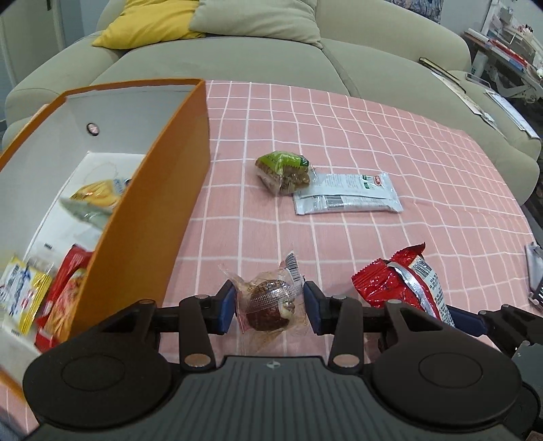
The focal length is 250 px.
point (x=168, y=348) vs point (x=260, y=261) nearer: point (x=168, y=348)
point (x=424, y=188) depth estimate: 33.0 cm
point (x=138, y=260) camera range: 15.3 cm
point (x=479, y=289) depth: 24.0 cm
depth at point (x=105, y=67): 56.9 cm
